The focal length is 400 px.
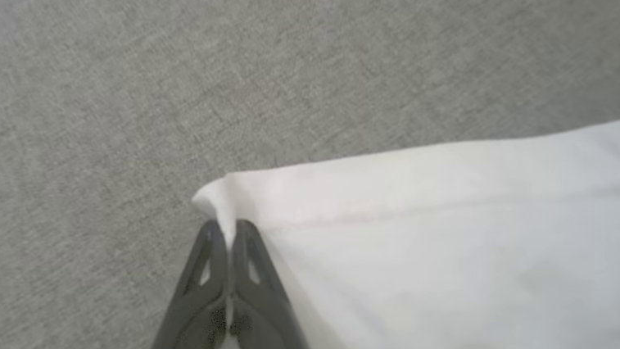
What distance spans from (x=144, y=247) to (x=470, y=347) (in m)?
0.08

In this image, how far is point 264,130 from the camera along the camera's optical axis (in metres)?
0.11

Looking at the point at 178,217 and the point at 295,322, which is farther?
the point at 178,217

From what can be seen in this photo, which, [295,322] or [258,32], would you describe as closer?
[295,322]

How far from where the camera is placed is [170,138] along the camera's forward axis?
10.4 cm

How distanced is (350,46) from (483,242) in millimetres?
62

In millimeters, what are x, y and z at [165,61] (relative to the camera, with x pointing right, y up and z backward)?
(-41, 33, -111)

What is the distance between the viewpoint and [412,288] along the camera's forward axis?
10.0 centimetres

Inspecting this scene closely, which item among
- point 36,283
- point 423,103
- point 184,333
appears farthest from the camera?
point 423,103

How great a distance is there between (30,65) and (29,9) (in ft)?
0.07

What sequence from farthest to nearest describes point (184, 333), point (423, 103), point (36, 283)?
point (423, 103), point (36, 283), point (184, 333)

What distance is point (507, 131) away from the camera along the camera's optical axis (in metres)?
0.12

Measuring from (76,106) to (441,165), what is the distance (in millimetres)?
100

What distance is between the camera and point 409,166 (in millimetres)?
109

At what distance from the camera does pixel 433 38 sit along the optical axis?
124 millimetres

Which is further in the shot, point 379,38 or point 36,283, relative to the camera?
point 379,38

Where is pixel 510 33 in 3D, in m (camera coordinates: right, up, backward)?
(0.057, 0.041, -0.128)

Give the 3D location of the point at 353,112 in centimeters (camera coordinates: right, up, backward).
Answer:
(1.1, 1.7, -11.4)

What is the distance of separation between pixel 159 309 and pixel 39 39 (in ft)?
0.29

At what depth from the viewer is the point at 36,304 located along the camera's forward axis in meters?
0.09

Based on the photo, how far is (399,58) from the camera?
0.12 meters

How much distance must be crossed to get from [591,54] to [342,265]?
9.6 centimetres

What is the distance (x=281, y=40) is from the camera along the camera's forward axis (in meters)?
0.12
